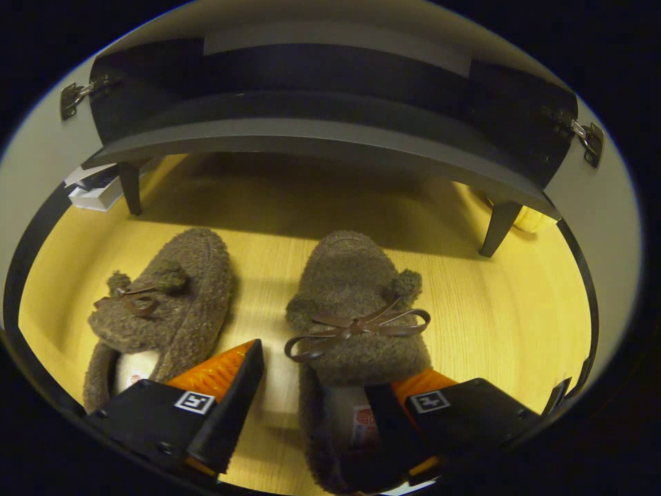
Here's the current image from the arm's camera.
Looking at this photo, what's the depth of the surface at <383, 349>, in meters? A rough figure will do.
roughly 0.09 meters
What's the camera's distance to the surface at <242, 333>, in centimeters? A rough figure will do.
roughly 15 centimeters
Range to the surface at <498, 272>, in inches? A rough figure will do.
roughly 9 inches
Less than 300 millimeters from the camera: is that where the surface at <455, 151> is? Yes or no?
yes
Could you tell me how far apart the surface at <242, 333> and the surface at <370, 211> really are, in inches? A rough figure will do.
roughly 8 inches
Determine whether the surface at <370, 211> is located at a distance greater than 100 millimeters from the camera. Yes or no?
yes
